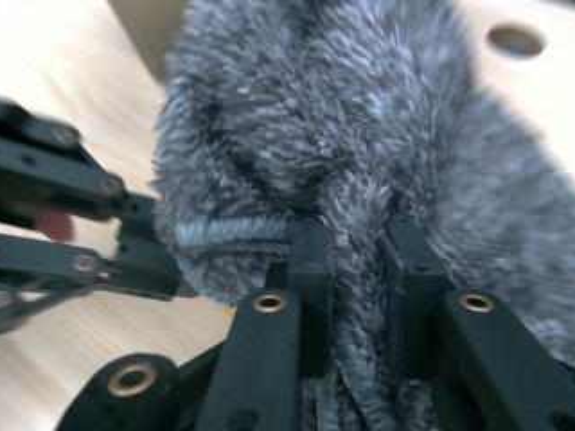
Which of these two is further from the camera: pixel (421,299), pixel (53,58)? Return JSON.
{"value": "pixel (53,58)"}
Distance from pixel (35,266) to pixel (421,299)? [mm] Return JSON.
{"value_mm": 109}
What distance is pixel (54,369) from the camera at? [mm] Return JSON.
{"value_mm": 212}
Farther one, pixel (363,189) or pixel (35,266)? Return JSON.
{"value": "pixel (35,266)"}
